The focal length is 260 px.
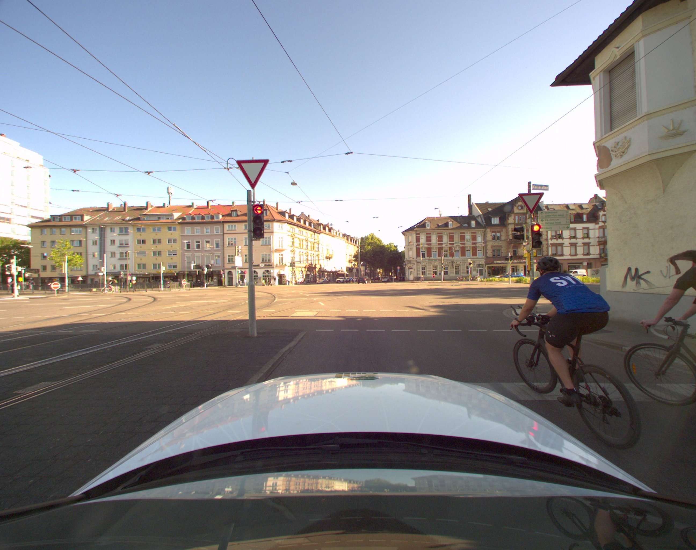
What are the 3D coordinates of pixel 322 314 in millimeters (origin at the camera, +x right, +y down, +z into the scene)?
(-1095, 1468, 9452)

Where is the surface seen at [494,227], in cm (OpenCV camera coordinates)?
(3118, -995, 5729)

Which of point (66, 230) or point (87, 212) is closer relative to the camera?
point (66, 230)

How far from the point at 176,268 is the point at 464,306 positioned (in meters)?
64.5

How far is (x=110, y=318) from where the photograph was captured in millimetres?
9699

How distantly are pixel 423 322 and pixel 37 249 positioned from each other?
295 feet

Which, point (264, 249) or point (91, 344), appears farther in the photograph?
point (264, 249)

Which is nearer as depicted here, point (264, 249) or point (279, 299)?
point (279, 299)

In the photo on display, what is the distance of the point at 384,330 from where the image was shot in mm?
6926

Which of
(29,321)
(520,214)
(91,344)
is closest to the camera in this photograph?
(91,344)

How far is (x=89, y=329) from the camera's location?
752cm

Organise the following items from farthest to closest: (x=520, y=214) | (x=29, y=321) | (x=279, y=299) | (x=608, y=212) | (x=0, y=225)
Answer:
1. (x=0, y=225)
2. (x=520, y=214)
3. (x=279, y=299)
4. (x=29, y=321)
5. (x=608, y=212)

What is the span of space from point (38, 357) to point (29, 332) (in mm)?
4160

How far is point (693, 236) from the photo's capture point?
561cm

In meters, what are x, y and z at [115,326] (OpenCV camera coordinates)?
(-7.29, 1.60, 8.00)

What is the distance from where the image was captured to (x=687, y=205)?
5.71 m

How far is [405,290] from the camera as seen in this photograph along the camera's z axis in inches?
886

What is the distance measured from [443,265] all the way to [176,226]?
60.1 metres

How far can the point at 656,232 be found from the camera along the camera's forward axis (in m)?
6.33

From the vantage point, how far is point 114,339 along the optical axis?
246 inches

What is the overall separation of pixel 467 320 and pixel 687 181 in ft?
18.7

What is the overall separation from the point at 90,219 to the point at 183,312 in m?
74.3

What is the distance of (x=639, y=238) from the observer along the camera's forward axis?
6.70 meters
